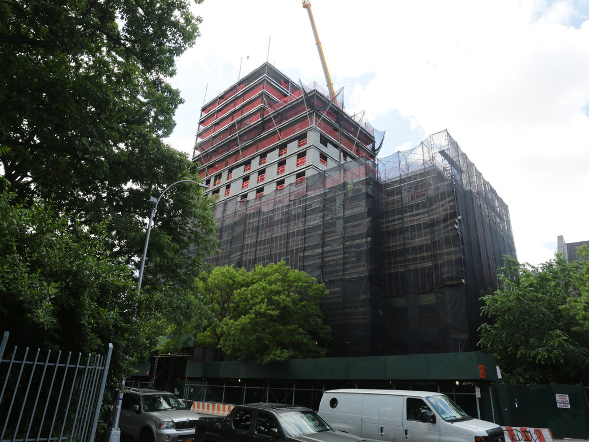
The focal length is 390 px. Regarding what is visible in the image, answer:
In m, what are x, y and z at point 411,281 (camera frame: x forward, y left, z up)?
(27.16, -8.12, -4.22)

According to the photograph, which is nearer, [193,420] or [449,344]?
[193,420]

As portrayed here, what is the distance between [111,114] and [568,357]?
1003 inches

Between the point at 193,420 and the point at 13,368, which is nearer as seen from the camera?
the point at 13,368

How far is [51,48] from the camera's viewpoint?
31.4 feet

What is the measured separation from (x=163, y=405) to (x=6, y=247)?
8.78 m

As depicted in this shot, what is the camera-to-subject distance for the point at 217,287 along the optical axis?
2737 cm

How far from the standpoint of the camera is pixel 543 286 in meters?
25.1

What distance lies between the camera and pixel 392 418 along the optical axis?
425 inches

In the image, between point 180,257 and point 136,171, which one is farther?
point 180,257

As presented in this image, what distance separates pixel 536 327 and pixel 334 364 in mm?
11775

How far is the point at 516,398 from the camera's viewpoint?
59.3 ft

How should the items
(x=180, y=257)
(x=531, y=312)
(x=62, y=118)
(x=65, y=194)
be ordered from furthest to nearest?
(x=531, y=312) → (x=180, y=257) → (x=65, y=194) → (x=62, y=118)

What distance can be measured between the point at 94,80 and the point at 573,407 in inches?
934

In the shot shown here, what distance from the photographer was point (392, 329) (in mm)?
27106

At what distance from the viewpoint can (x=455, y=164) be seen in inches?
1152

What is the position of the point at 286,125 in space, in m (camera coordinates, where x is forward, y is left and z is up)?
(53.58, 1.11, 13.28)

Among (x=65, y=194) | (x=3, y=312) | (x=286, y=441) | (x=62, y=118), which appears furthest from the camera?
(x=65, y=194)

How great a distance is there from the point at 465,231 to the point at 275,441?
22.5 meters

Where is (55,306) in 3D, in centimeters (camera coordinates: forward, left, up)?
(528, 333, -119)

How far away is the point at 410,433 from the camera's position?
33.8ft

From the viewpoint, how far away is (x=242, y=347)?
959 inches

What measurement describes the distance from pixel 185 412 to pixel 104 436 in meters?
2.29
